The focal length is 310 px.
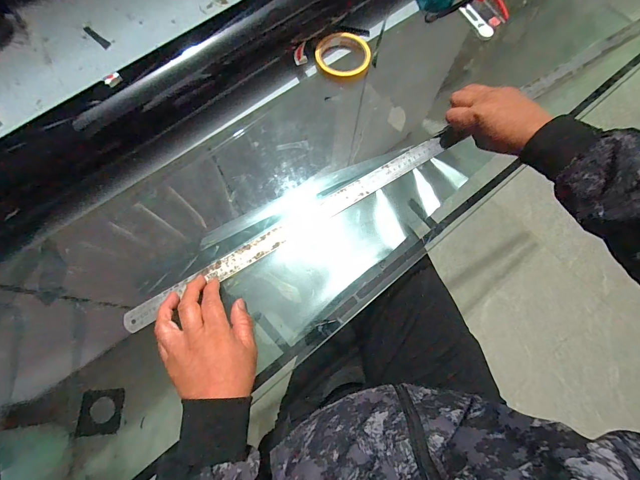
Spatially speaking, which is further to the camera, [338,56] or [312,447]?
[338,56]

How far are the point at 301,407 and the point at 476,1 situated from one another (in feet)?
2.572

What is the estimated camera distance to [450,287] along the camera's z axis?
3.995ft

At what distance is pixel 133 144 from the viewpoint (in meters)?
0.456

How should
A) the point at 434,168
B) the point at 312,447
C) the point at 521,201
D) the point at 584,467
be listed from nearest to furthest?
the point at 584,467
the point at 312,447
the point at 434,168
the point at 521,201

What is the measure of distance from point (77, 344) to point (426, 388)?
1.094 meters

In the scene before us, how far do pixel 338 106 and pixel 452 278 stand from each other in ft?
3.089

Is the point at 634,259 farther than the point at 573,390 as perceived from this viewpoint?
No

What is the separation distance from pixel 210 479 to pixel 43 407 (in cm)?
95.0

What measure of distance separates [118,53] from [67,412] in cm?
104.9

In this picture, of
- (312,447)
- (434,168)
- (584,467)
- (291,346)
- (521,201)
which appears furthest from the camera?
(521,201)

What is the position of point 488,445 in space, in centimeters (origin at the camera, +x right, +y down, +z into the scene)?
(12.4, 15.2, 22.9)

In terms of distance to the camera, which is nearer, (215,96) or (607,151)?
(607,151)

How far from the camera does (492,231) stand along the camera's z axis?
1200 mm

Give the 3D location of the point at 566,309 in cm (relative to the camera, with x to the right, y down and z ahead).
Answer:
(91.0, 25.5, 114.4)

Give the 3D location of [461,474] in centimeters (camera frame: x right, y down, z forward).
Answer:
(9.8, 16.4, 21.6)

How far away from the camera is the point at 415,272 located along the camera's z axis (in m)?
0.475

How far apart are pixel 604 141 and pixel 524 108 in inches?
4.07

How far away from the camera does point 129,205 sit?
0.457 meters

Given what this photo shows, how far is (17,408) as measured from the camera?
81.3 cm

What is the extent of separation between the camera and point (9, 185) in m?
0.411

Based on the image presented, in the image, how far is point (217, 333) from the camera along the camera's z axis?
0.359 meters

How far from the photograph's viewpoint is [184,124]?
0.493 m
